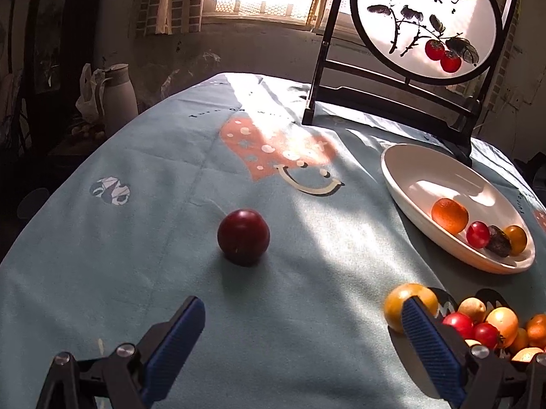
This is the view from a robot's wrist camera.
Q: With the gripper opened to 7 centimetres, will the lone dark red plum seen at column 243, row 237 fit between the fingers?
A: yes
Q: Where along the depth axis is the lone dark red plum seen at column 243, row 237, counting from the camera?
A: approximately 17.9 centimetres
